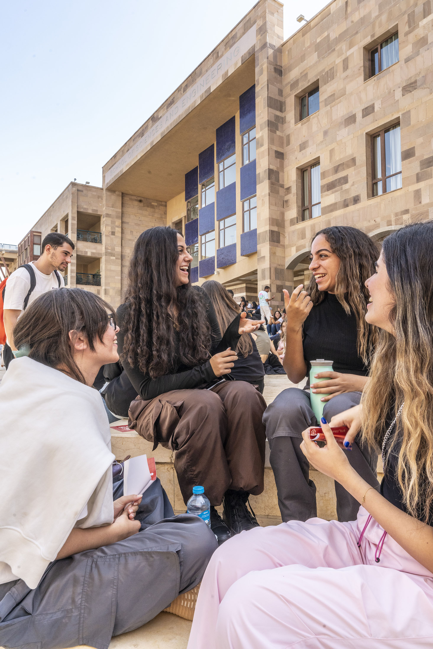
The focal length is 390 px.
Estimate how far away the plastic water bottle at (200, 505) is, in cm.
189.9
